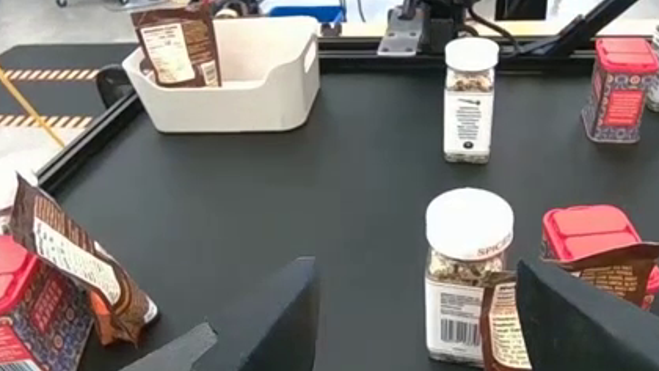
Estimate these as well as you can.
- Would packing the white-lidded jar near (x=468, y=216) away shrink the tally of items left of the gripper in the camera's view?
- No.
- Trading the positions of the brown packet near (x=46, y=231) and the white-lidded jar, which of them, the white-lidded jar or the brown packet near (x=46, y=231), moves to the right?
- The brown packet.
